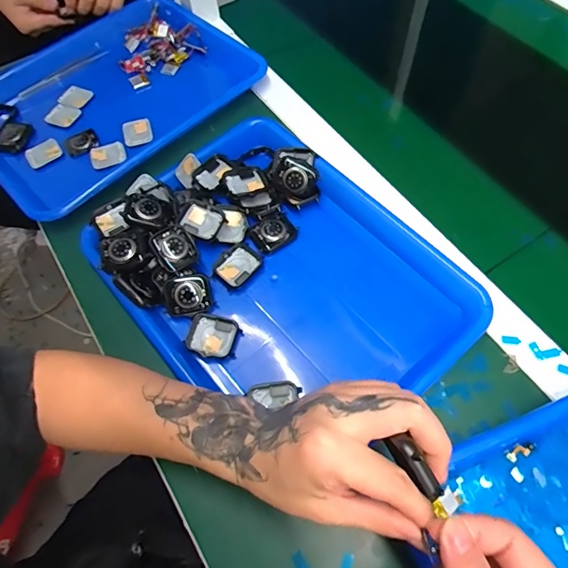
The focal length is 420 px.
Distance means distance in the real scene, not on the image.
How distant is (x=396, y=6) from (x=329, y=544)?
2.786 ft

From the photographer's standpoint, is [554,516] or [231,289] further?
[231,289]

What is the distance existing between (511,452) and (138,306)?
330 mm

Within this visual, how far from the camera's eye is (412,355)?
1.227 feet

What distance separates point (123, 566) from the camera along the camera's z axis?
432mm

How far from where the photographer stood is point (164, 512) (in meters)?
0.481

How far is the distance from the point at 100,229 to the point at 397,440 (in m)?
0.338

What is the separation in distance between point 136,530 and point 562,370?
0.457m

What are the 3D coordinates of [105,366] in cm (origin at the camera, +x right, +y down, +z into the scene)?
(-14.4, 6.7, 34.3)

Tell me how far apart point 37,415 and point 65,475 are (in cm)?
85.9

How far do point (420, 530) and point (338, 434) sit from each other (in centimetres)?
7.0

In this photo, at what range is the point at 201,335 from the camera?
0.386 meters

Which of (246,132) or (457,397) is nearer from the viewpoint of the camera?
(457,397)

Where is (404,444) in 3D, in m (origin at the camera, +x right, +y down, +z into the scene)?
(0.062, 0.082, 0.217)

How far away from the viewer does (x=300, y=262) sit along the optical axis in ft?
1.371

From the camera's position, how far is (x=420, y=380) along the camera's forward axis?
13.59 inches

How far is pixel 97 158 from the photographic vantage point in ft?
1.588

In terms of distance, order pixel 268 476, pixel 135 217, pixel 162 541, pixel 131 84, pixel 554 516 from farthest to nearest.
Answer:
pixel 131 84 → pixel 162 541 → pixel 135 217 → pixel 554 516 → pixel 268 476

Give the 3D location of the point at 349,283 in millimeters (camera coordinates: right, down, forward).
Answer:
(63, 0, 409)

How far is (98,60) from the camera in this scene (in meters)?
0.564

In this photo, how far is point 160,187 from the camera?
42.4cm

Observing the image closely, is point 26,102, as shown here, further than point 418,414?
Yes

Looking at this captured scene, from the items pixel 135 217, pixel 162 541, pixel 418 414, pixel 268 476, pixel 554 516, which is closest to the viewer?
pixel 418 414
